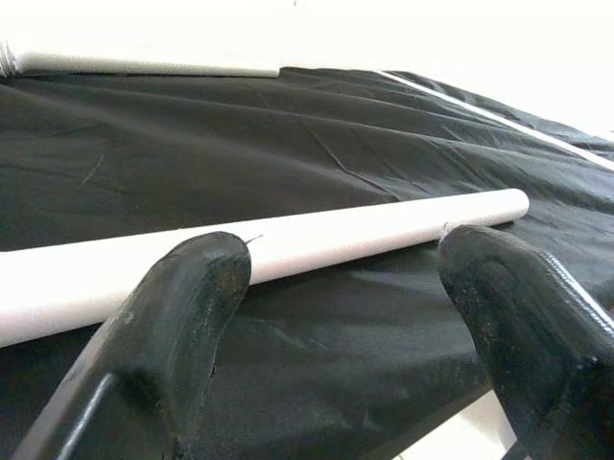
**Question:** How much distance separates the camera from the spot at (326,218) in centimetres? Number only.
**Answer:** 24.9

**Question:** Tell me by how much the spot at (394,183) is farther from the camera than the spot at (104,163). (in centimetres) Number only.
**Answer:** 9.1

**Question:** Which has the larger depth value, the spot at (337,360) or the spot at (184,201)?
**Answer:** spot at (184,201)

**Question:** Seen from the camera, which is farther off, the spot at (27,288) or the spot at (295,260)?
**Answer:** spot at (295,260)

